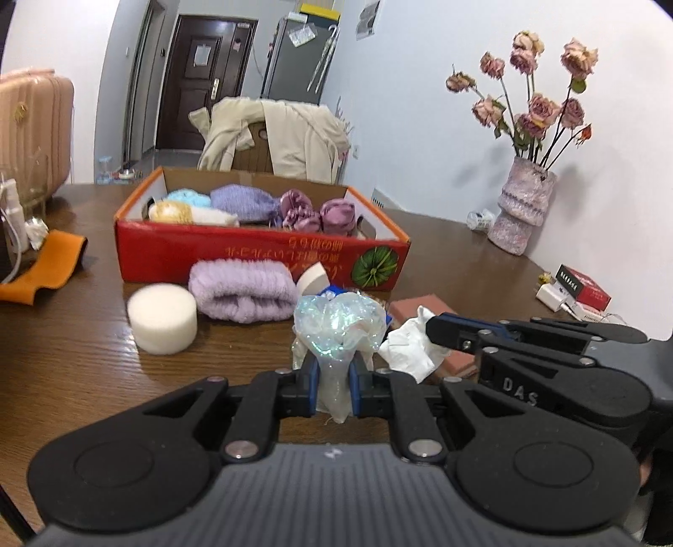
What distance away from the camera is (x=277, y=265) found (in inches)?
11.98

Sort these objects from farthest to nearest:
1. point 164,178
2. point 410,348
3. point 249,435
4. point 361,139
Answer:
point 361,139
point 164,178
point 410,348
point 249,435

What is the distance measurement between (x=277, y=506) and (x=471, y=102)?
48.09 inches

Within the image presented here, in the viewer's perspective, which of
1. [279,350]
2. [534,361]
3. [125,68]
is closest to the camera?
[534,361]

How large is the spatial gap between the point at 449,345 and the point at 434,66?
1.389 metres

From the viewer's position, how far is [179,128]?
372.0 cm

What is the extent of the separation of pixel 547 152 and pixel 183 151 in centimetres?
453.5

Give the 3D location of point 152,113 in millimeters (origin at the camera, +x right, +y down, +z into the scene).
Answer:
(-2464, -2253, 3268)

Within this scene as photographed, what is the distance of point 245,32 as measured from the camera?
10.534ft

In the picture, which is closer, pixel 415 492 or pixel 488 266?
pixel 415 492

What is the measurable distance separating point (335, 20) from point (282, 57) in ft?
2.153

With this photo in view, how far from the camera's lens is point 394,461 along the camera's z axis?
0.182 feet

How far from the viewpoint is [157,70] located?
291.9 cm

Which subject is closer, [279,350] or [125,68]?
[279,350]

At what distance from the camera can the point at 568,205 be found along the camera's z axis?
2.010ft

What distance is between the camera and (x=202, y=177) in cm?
44.7

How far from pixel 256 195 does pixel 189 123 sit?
4.368 m

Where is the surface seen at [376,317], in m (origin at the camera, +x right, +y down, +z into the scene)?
(0.022, 0.019, 0.163)

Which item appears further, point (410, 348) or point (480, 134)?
point (480, 134)

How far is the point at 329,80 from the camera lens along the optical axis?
242.4cm

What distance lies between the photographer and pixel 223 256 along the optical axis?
0.974 ft

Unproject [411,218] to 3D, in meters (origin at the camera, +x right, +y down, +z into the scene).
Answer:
(0.178, -0.145, 0.709)

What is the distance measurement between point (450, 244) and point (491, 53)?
2.620ft
